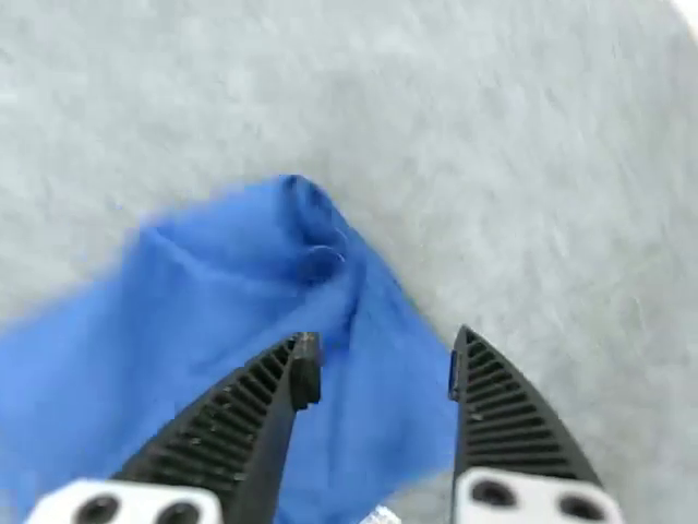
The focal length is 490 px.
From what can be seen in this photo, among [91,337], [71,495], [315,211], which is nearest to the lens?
[71,495]

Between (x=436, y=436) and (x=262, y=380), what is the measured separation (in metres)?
0.16

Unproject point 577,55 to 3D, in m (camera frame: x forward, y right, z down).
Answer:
(0.363, 0.174, -0.147)

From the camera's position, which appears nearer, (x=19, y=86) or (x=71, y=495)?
(x=71, y=495)

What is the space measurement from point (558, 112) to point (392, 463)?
0.25 meters

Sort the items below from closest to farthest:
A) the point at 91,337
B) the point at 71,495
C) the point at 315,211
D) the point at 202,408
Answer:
1. the point at 71,495
2. the point at 202,408
3. the point at 91,337
4. the point at 315,211

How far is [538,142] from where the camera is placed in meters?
0.33

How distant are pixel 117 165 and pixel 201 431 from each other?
18.5 centimetres

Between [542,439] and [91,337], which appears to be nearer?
[542,439]

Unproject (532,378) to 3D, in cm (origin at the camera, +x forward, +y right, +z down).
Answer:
(27.2, 10.6, 6.6)

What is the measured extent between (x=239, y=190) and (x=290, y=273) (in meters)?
0.05

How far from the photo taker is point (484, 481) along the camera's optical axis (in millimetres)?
75

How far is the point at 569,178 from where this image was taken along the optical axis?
12.78 inches

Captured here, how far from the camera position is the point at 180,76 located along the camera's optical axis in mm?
263

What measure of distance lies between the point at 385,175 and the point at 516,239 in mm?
89

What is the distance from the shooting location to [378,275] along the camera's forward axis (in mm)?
255

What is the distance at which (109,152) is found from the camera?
0.786 feet

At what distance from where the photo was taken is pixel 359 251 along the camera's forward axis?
0.827ft

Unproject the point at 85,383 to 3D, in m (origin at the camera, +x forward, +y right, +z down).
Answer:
(0.208, -0.105, 0.053)

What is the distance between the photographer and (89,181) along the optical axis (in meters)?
0.23

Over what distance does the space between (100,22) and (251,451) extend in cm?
25.5

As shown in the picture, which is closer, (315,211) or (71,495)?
(71,495)

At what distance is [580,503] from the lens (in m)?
0.07
